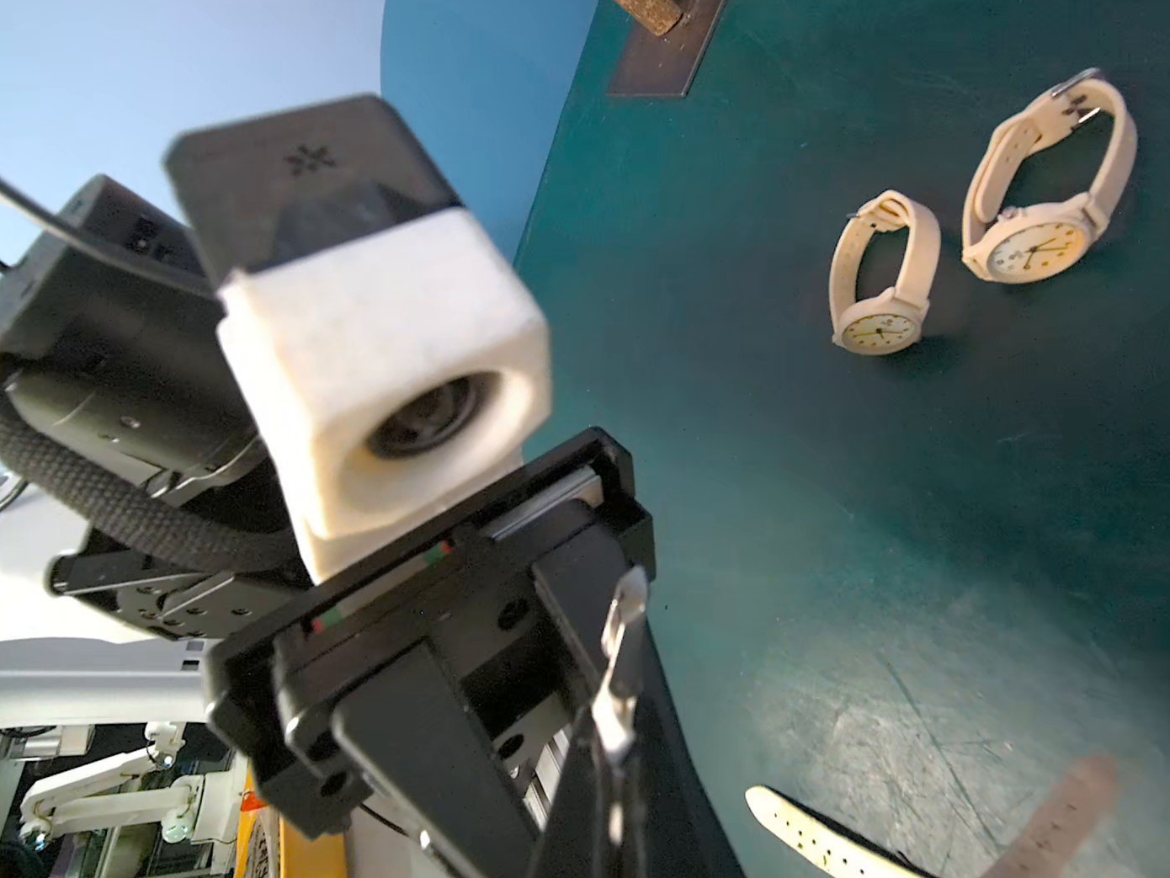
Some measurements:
Question: If this image were projected onto a thin translucent screen, which side of the smaller looped watch at pixel (877,325) would the white strap at pixel (1079,98) seem to be on, right or left, to someone standing beside the projector?
Answer: Right

Question: If someone named the wrong side of the white strap at pixel (1079,98) for the smaller looped watch at pixel (877,325) from the camera's view, which side would a correction say: left or right?
Answer: Left

